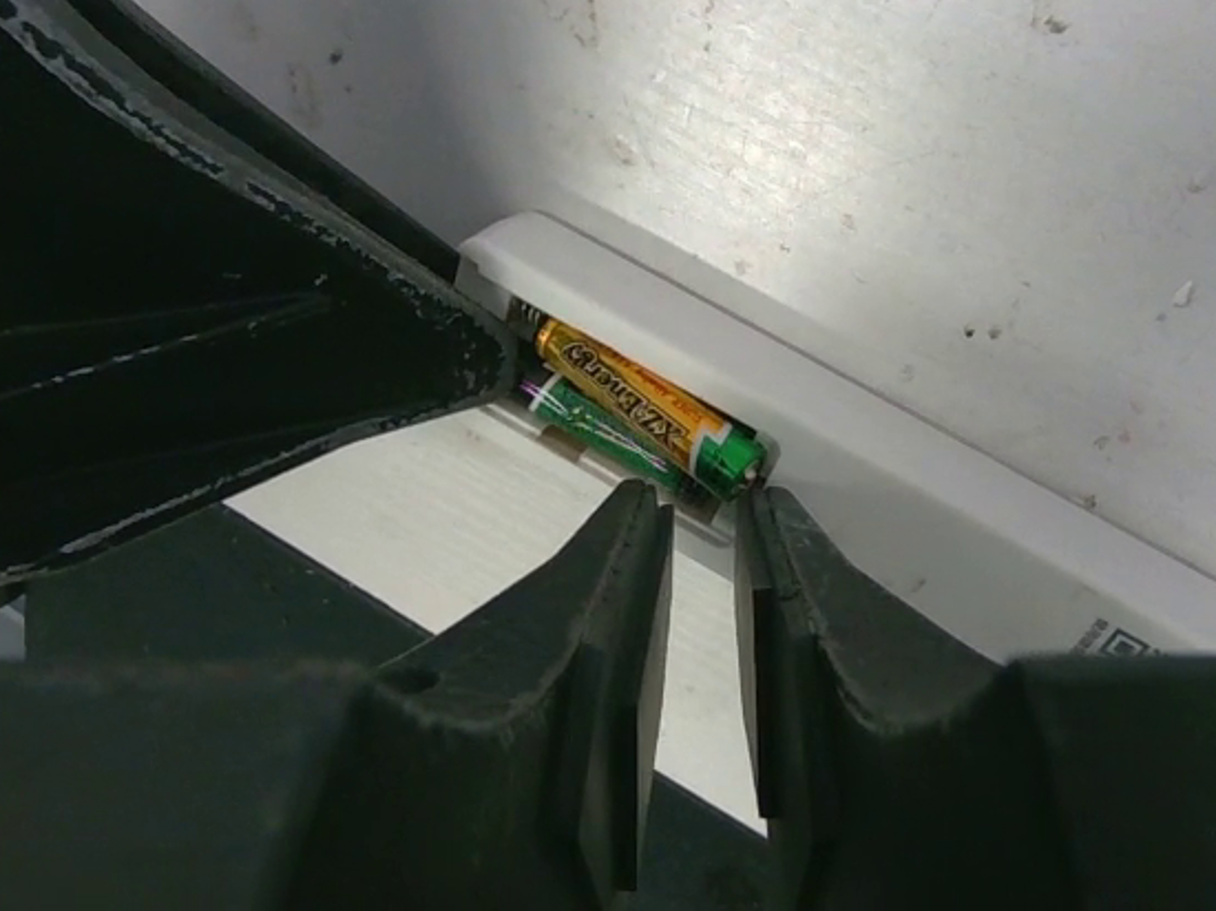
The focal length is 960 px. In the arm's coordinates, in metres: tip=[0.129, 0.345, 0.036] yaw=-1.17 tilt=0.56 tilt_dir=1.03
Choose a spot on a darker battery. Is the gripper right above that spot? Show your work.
Darker battery: pixel (591, 430)
Where the gripper would land: (710, 483)
Gap right in the picture ~ -0.021 m
Gap up in the picture ~ 0.005 m
Picture right, in the arm's axes = (cos(yaw), sin(yaw)) = (cos(-1.17), sin(-1.17)) = (0.390, -0.921)
Picture up, in the arm's axes = (-sin(yaw), cos(yaw)) = (0.921, 0.390)
Move = gap right * picture right + gap up * picture up = -0.021 * (0.390, -0.921) + 0.005 * (0.921, 0.390) = (-0.004, 0.021) m
Target = tip + move = (0.129, 0.345) + (-0.004, 0.021) = (0.125, 0.366) m
Distance to move = sqrt((-0.004)**2 + 0.021**2) = 0.021 m
Lined up (within 0.02 m)? 0.021 >= 0.02, so no
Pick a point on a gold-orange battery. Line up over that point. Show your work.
Gold-orange battery: pixel (642, 403)
Where the gripper would land: (710, 483)
Gap right in the picture ~ -0.011 m
Gap up in the picture ~ 0.011 m
Picture right, in the arm's axes = (cos(yaw), sin(yaw)) = (cos(-1.17), sin(-1.17)) = (0.390, -0.921)
Picture up, in the arm's axes = (-sin(yaw), cos(yaw)) = (0.921, 0.390)
Move = gap right * picture right + gap up * picture up = -0.011 * (0.390, -0.921) + 0.011 * (0.921, 0.390) = (0.006, 0.014) m
Target = tip + move = (0.129, 0.345) + (0.006, 0.014) = (0.135, 0.359) m
Distance to move = sqrt(0.006**2 + 0.014**2) = 0.015 m
Lined up before moving (within 0.02 m)? 0.015 < 0.02, so yes
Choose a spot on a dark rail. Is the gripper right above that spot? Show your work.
Dark rail: pixel (166, 624)
Where the gripper would land: (710, 483)
Gap right in the picture ~ -0.165 m
Gap up in the picture ~ -0.091 m
Picture right, in the arm's axes = (cos(yaw), sin(yaw)) = (cos(-1.17), sin(-1.17)) = (0.390, -0.921)
Picture up, in the arm's axes = (-sin(yaw), cos(yaw)) = (0.921, 0.390)
Move = gap right * picture right + gap up * picture up = -0.165 * (0.390, -0.921) + (-0.091) * (0.921, 0.390) = (-0.148, 0.116) m
Target = tip + move = (0.129, 0.345) + (-0.148, 0.116) = (-0.019, 0.461) m
Distance to move = sqrt((-0.148)**2 + 0.116**2) = 0.188 m
Lined up (within 0.02 m)? 0.188 >= 0.02, so no
